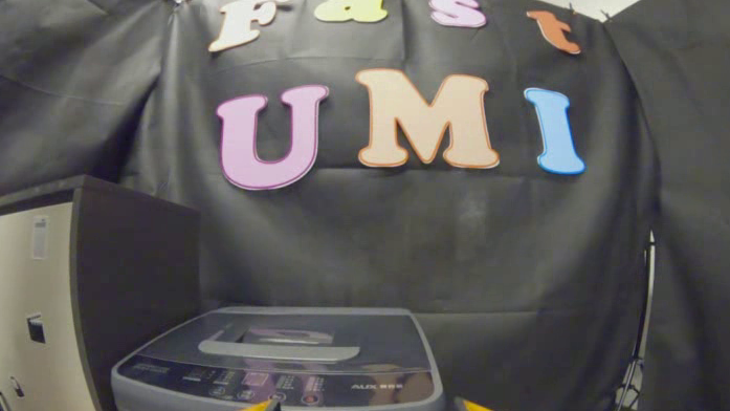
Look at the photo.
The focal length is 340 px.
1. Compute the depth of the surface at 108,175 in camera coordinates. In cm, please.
76.6
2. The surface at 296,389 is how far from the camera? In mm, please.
277
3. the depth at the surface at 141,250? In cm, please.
39.8
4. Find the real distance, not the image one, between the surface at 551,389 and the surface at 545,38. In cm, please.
121.8
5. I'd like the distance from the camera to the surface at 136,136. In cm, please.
83.3
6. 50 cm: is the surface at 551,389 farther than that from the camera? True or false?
True.
